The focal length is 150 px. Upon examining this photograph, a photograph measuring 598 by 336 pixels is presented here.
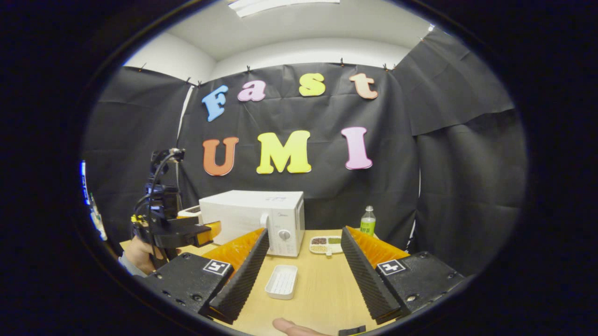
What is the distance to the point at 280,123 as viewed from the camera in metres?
0.967

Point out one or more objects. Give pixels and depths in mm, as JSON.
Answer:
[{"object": "white rectangular tray", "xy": [282, 282], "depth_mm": 325}, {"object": "microwave", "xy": [252, 217], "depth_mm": 510}]

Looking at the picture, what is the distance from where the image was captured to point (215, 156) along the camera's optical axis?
99.3cm

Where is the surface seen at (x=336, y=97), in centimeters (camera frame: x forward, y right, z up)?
(92.5, 25.6, 59.3)

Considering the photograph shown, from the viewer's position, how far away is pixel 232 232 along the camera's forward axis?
0.531 m

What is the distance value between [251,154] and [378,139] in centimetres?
86.5

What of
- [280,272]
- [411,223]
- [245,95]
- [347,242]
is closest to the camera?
[347,242]

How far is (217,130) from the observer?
99.4 cm

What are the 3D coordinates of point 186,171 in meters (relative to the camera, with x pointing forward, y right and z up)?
(1.005, -0.984, -0.005)

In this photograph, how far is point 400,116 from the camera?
33.39 inches

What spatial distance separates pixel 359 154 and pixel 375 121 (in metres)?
0.297

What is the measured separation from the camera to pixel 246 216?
51.4 cm

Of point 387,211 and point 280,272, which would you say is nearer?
point 280,272

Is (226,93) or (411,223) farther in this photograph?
(226,93)

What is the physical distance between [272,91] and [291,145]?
524 millimetres

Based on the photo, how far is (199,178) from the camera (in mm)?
1003

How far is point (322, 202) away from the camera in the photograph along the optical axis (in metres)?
0.901

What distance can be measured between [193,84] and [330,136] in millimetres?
1516
